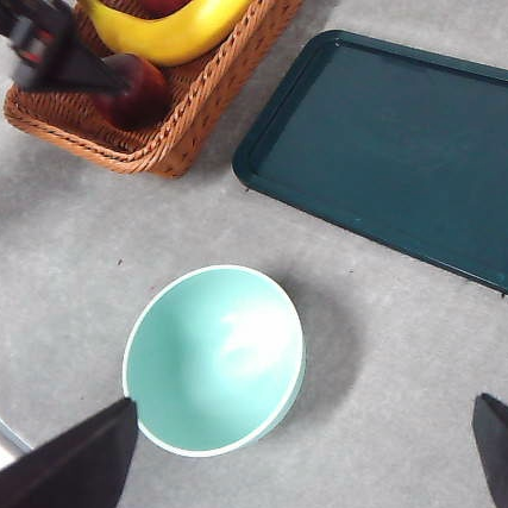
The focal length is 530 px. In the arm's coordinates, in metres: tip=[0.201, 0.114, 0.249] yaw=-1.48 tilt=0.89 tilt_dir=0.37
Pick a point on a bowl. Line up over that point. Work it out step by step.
Bowl: at (217, 361)
Spot straight below the gripper: (425, 503)
Offset right in the picture ≈ -0.140 m
Offset up in the picture ≈ 0.096 m
Picture right, in the arm's axes = (cos(yaw), sin(yaw)) = (cos(-1.48), sin(-1.48)) = (0.091, -0.996)
Picture up, in the arm's axes = (-sin(yaw), cos(yaw)) = (0.996, 0.091)
Move = offset right × picture right + offset up × picture up = -0.140 × (0.091, -0.996) + 0.096 × (0.996, 0.091) = (0.083, 0.148) m
Target = tip + move = (0.201, 0.114) + (0.083, 0.148) = (0.284, 0.262) m
Length of the move = √(0.083² + 0.148²) = 0.170 m
Lined up before moving (within 0.02 m)? 0.170 ≥ 0.02, so no
